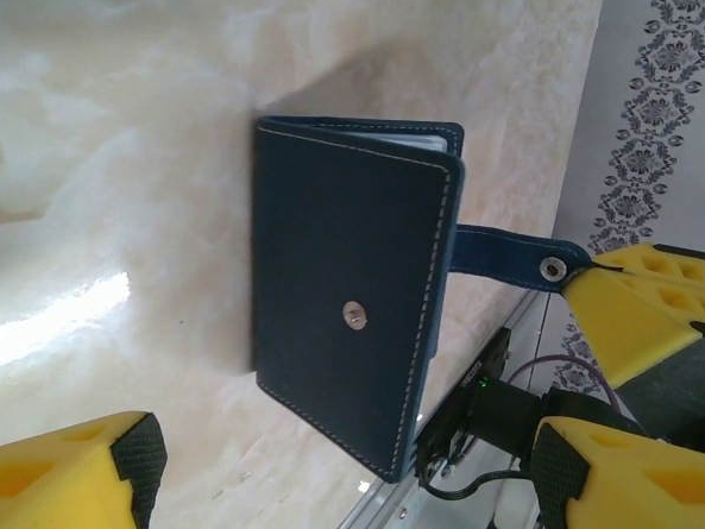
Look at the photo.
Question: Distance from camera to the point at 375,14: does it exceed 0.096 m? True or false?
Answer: True.

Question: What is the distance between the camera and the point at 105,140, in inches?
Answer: 4.7 in.

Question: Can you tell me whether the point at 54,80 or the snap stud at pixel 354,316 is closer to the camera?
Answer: The point at 54,80.

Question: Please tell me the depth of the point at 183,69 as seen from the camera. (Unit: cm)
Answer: 13.1 cm.

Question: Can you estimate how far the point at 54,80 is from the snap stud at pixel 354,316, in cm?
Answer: 9.8 cm.

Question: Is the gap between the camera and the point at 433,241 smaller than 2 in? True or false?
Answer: False.

